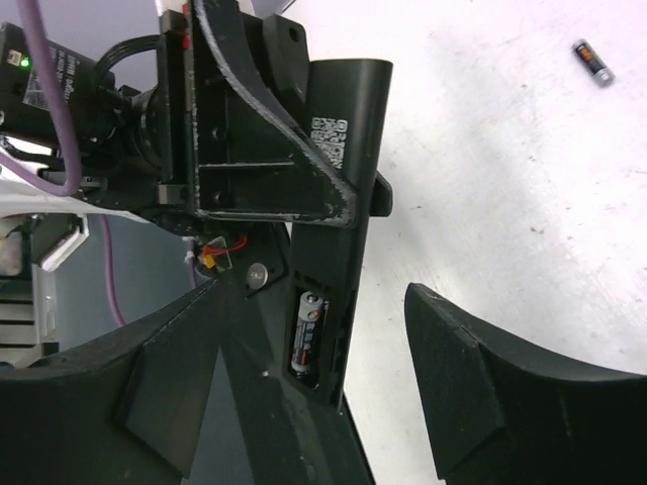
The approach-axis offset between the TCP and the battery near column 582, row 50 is 23 cm.
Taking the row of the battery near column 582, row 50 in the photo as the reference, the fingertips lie below it.
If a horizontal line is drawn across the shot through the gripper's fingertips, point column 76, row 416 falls below it.
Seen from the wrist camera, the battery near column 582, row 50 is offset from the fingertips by 21 cm to the right.
